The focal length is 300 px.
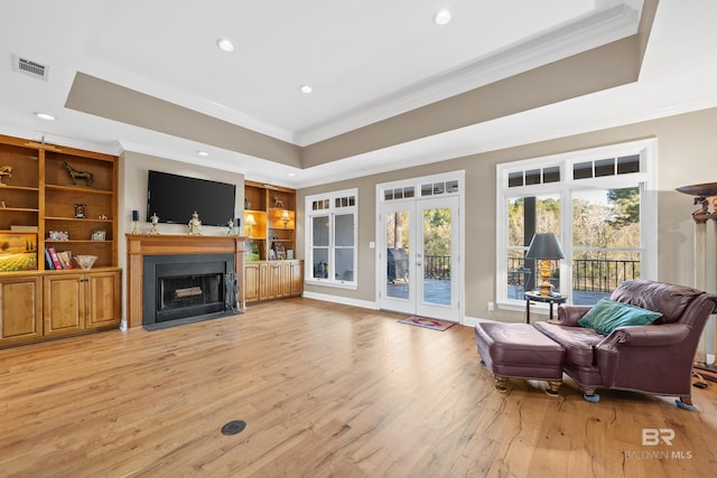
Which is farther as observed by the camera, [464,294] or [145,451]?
[464,294]

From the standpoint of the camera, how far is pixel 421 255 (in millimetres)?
5402

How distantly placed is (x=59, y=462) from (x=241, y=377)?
1301 mm

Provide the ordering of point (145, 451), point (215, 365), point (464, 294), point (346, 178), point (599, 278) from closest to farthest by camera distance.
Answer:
point (145, 451)
point (215, 365)
point (599, 278)
point (464, 294)
point (346, 178)

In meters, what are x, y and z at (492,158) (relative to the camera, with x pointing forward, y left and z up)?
(4.58, -2.06, 1.24)

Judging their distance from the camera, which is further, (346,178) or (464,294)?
(346,178)

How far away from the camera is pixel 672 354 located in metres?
2.38

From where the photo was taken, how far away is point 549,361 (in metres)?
2.58

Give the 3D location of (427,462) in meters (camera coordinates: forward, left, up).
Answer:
(1.78, -0.41, -1.34)

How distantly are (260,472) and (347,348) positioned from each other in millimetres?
2076

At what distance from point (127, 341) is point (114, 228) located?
192 centimetres

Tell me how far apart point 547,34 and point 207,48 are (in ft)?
12.0

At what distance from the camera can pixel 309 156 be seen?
590cm

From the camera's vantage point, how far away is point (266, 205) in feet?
22.9

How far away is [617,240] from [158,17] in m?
5.68

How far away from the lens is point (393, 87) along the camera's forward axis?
4.14 meters

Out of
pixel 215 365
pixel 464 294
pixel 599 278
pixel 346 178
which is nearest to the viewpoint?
pixel 215 365

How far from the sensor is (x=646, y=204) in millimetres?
3508

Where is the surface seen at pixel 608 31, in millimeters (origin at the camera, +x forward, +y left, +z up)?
(2918, -2449, 2027)

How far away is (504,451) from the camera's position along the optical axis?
1.88 meters

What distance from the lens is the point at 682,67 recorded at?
2.65 m

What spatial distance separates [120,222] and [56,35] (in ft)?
9.70

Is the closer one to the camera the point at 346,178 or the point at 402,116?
the point at 402,116
